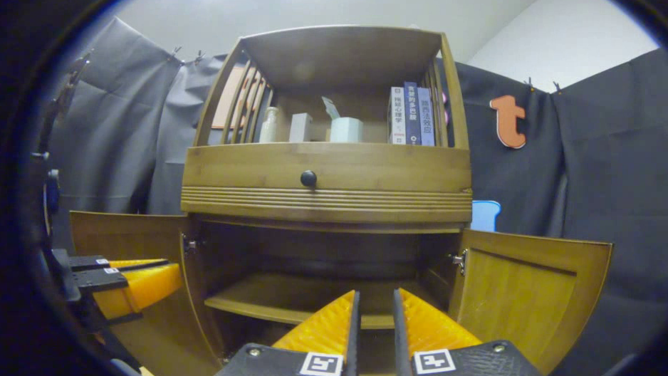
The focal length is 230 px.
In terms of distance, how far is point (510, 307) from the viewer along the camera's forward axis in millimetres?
178

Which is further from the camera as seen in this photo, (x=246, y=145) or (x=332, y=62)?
(x=332, y=62)

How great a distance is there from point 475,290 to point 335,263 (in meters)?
0.45

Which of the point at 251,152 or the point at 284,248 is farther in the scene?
the point at 284,248

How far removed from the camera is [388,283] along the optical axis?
0.58 metres

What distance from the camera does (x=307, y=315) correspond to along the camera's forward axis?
0.40 metres

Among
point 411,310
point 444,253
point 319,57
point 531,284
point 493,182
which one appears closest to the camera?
point 411,310

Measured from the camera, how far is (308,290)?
538 mm

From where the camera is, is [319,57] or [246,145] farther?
[319,57]

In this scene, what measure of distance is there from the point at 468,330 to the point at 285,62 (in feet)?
2.88

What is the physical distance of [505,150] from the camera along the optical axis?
733 millimetres

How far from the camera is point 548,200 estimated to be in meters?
0.62

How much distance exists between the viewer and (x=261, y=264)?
2.233 ft

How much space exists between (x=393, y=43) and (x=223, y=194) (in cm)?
58.7

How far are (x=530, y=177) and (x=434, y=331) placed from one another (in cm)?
95.0

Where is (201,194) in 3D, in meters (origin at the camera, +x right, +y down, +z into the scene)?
(-0.249, 0.011, 0.376)

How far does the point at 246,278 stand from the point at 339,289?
0.27 metres

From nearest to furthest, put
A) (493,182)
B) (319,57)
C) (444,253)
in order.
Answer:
(444,253) < (319,57) < (493,182)

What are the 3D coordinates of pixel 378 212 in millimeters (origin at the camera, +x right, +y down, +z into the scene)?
(66, 42, 337)

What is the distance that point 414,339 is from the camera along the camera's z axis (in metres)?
0.08

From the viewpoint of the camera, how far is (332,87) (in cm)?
76.0

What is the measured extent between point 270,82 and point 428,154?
0.65m

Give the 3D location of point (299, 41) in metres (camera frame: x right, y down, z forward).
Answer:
(-0.118, -0.463, 0.519)
